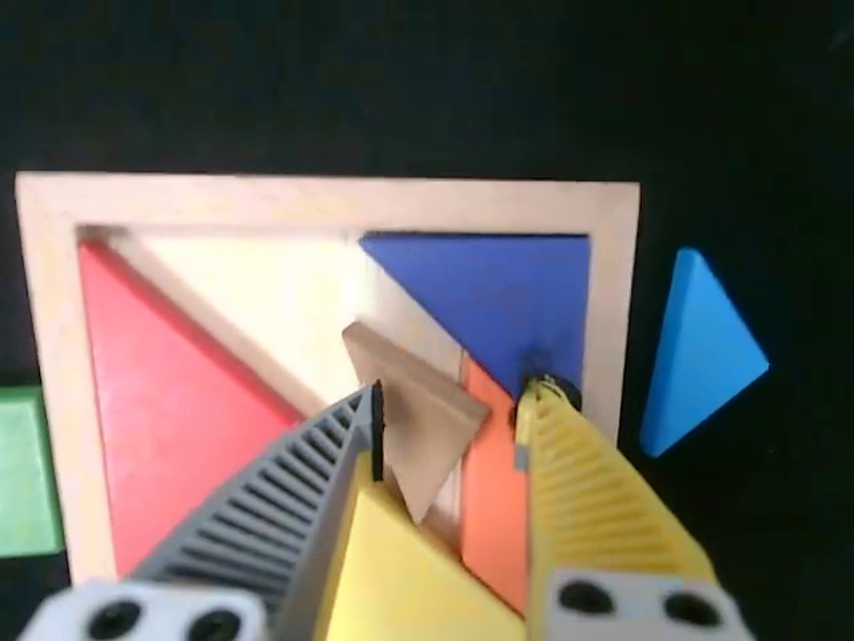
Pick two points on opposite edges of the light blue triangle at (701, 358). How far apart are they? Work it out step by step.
Actual size ≈ 2.4 cm
Edge pixels: (657, 349), (767, 372)
Size in the image = √((767 - 657)² + (372 - 349)²) = 112 px
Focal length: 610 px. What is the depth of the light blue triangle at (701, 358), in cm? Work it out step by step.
Distance = focal length · actual size / size in the image = 610 · 2.4 / 112 = 13.1 cm
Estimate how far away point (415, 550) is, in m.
0.135
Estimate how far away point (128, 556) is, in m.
0.130
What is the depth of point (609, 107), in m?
0.116
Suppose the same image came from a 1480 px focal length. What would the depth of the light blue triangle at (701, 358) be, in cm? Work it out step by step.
Distance = focal length · actual size / size in the image = 1480 · 2.4 / 112 = 31.7 cm
